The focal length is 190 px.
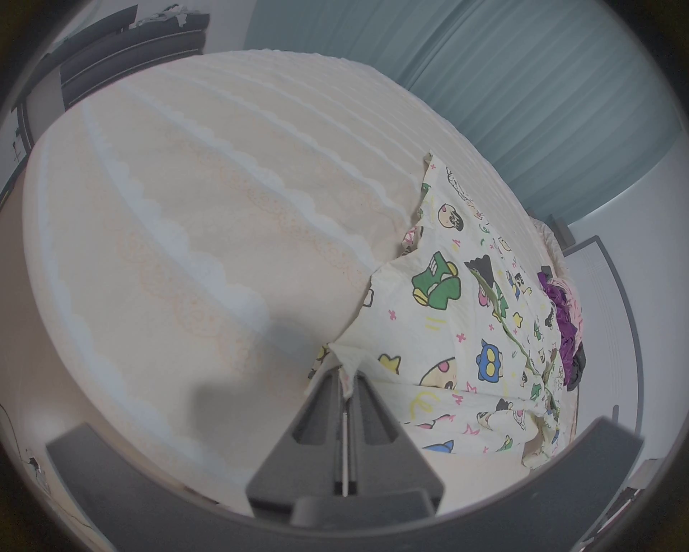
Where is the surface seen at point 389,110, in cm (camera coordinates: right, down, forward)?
(10.4, -38.3, 33.5)

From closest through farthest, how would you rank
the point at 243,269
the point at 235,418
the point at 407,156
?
the point at 235,418
the point at 243,269
the point at 407,156

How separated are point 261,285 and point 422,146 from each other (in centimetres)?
39.2

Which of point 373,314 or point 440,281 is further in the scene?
point 440,281

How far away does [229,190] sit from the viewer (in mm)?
104

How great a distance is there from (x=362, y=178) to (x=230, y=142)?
0.124 metres

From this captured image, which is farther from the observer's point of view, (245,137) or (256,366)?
(245,137)

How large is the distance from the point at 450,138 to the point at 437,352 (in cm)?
74.3

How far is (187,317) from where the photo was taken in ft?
0.237

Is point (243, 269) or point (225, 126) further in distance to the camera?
point (225, 126)

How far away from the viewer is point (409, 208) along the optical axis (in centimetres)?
18.1

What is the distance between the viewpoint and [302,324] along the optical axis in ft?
0.315

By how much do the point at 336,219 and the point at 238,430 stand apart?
0.140 meters

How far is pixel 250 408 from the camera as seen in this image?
0.070 metres

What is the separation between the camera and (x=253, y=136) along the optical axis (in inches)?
5.20

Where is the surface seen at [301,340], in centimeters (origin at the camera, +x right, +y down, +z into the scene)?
(-2.2, 3.3, 9.3)

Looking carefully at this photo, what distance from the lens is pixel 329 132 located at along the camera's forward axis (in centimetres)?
18.1

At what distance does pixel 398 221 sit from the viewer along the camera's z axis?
16.4 cm

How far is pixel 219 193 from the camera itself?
0.101 metres

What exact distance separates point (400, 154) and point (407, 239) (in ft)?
0.554

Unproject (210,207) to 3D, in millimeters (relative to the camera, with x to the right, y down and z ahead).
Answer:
(-82, -42, 95)

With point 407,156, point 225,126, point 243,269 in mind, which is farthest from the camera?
point 407,156

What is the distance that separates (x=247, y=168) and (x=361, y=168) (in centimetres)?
11.1
